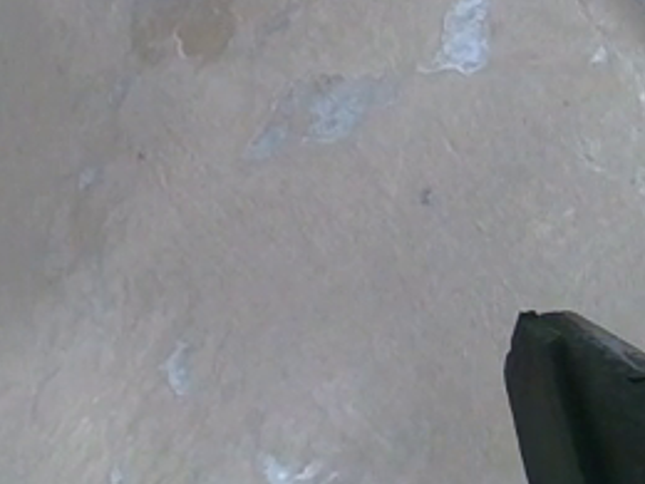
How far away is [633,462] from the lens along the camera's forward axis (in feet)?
0.379

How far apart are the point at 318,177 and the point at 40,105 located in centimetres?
6.8

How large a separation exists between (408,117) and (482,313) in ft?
0.174

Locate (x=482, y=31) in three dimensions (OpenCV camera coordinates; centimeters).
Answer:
(3.8, -5.1, 25.7)

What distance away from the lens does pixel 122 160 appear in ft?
0.820

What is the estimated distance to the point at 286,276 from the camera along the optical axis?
261 mm

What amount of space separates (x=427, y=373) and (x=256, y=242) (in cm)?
5.5

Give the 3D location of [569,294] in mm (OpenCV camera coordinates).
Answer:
(62, 13, 274)

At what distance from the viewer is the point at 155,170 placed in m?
0.251

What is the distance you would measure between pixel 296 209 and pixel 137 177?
3.9 centimetres

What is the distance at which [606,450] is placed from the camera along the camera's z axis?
4.84 inches

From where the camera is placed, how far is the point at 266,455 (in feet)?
0.884

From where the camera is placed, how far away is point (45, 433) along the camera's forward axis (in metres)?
0.260

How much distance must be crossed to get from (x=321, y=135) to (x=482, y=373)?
2.88 inches

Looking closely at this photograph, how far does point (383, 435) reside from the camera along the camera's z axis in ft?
0.896

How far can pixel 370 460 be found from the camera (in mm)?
274

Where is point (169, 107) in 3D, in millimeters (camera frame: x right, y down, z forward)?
(-36, -32, 249)

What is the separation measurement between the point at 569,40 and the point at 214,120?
0.291 ft
